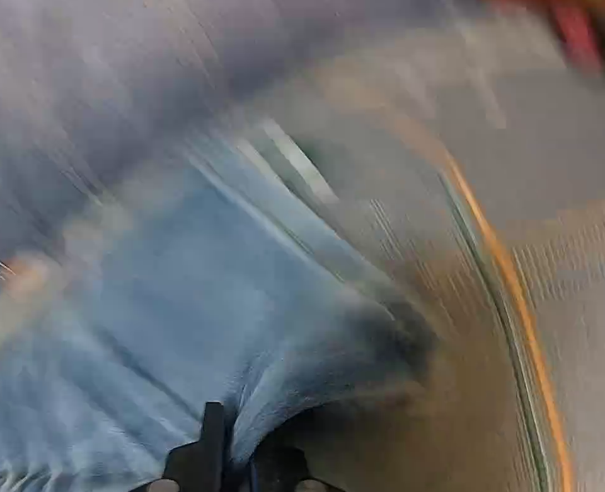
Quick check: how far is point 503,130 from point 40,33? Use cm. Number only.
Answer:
35.5
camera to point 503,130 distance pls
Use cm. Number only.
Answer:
21.3
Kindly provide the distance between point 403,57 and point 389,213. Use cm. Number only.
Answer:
19.1
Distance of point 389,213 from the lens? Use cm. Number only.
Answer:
19.5
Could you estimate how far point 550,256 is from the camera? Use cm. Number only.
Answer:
15.8
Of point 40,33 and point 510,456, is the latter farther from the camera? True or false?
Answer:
False.
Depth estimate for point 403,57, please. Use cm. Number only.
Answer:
30.4
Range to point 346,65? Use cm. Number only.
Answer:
32.1
